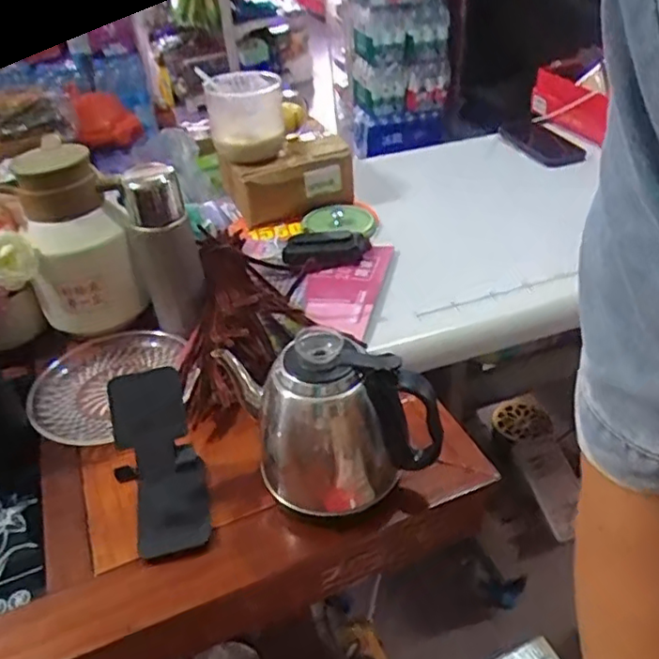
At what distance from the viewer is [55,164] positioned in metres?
0.691

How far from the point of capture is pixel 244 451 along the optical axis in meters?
0.628

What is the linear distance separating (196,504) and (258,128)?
54.5 cm

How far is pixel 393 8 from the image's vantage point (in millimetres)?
2208

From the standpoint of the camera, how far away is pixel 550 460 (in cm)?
134.6

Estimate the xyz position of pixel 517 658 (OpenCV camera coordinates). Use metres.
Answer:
(0.214, 0.375, 0.699)

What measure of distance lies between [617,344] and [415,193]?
0.717m

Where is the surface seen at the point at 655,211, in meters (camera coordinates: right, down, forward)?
(0.133, -0.048, 0.251)

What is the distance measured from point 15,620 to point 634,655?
45.7 cm

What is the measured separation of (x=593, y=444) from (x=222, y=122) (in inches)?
26.71

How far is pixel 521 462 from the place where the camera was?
134.9 centimetres

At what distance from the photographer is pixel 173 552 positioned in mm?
541

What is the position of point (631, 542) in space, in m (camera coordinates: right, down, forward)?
(0.159, 0.112, 0.324)

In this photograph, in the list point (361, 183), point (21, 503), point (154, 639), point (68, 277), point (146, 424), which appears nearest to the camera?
point (154, 639)

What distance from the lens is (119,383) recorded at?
1.793 feet

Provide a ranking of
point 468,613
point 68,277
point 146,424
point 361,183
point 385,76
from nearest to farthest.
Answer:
point 146,424
point 68,277
point 361,183
point 468,613
point 385,76

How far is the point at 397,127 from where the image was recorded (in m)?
2.505

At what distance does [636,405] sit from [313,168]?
2.131 ft

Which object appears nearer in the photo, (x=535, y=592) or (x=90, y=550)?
(x=90, y=550)

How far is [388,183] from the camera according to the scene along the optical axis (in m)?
0.956

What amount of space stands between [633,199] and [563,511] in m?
1.146

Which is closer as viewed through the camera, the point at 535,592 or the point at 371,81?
the point at 535,592

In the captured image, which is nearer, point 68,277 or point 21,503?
point 21,503
